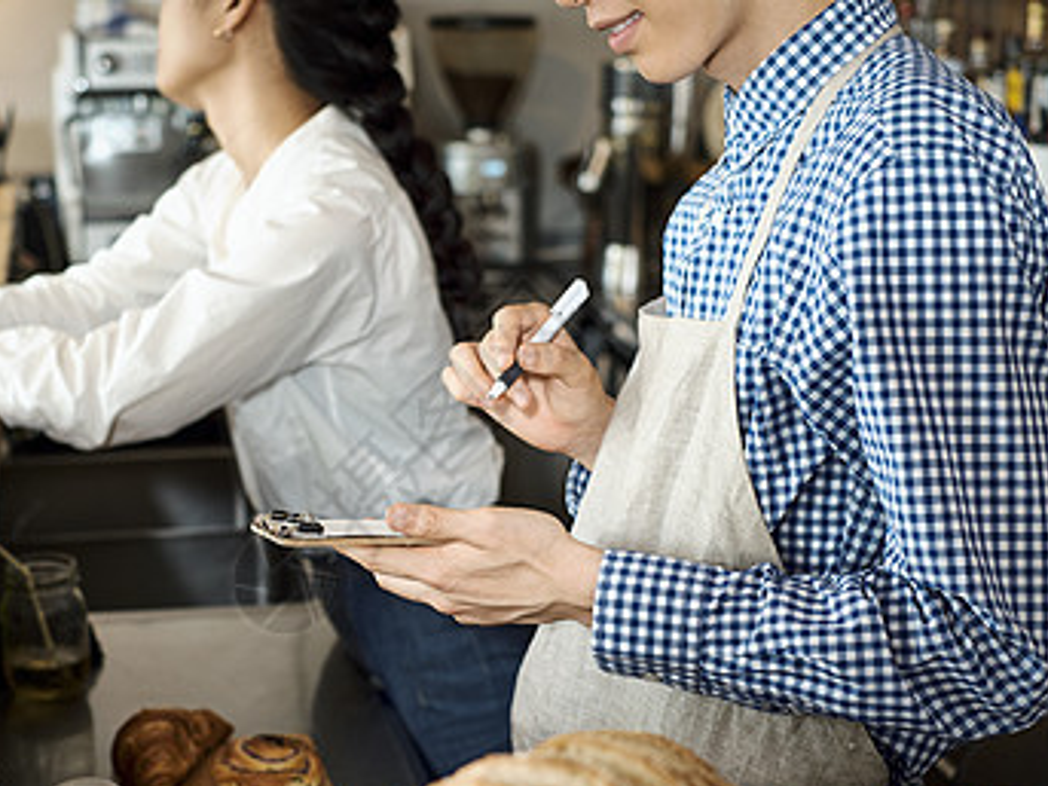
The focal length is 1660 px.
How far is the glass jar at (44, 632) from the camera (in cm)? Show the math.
Edges: (43, 556), (45, 700)
True size ≈ 16.7 cm
Apparent size = √((45 − 43)² + (700 − 556)²) = 144 px
Distance from the camera = focal length × true size ÷ apparent size = 1660 × 16.7 ÷ 144 = 192.5 cm
